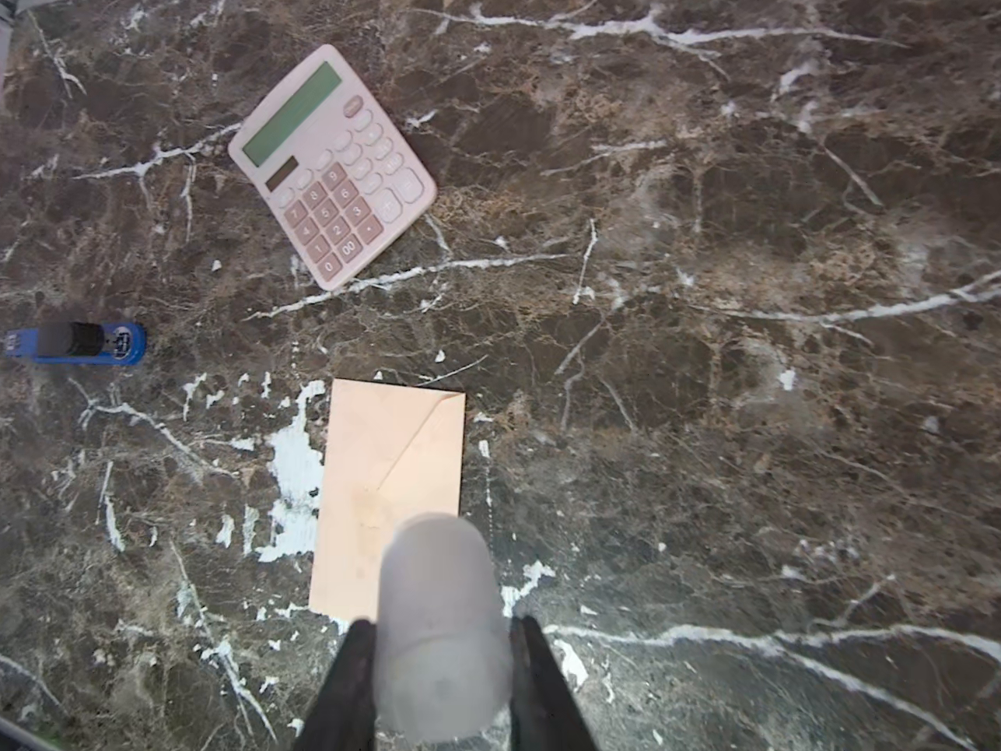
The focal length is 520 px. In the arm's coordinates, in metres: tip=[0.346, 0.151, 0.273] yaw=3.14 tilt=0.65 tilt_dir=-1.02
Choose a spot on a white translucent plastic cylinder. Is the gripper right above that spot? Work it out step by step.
White translucent plastic cylinder: at (439, 622)
Spot straight below the gripper: (432, 601)
Error right in the picture ≈ 0.005 m
Error up in the picture ≈ 0.000 m
Picture right, in the arm's axes = (cos(yaw), sin(yaw)) = (cos(3.14), sin(3.14)) = (-1.000, 0.002)
Picture up, in the arm's axes = (-sin(yaw), cos(yaw)) = (-0.002, -1.000)
Move = error right × picture right + error up × picture up = 0.005 × (-1.000, 0.002) + 0.000 × (-0.002, -1.000) = (-0.005, 0.000) m
Target = tip + move = (0.346, 0.151) + (-0.005, 0.000) = (0.341, 0.151) m
Distance to move = √((-0.005)² + 0.000²) = 0.005 m
Lined up (within 0.02 m)? 0.005 < 0.02, so yes
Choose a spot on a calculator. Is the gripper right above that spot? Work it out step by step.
Calculator: at (320, 149)
Spot straight below the gripper: (432, 601)
Error right in the picture ≈ -0.196 m
Error up in the picture ≈ 0.188 m
Picture right, in the arm's axes = (cos(yaw), sin(yaw)) = (cos(3.14), sin(3.14)) = (-1.000, 0.002)
Picture up, in the arm's axes = (-sin(yaw), cos(yaw)) = (-0.002, -1.000)
Move = error right × picture right + error up × picture up = -0.196 × (-1.000, 0.002) + 0.188 × (-0.002, -1.000) = (0.196, -0.188) m
Target = tip + move = (0.346, 0.151) + (0.196, -0.188) = (0.542, -0.037) m
Distance to move = √(0.196² + (-0.188)²) = 0.272 m
Lined up (within 0.02 m)? 0.272 ≥ 0.02, so no
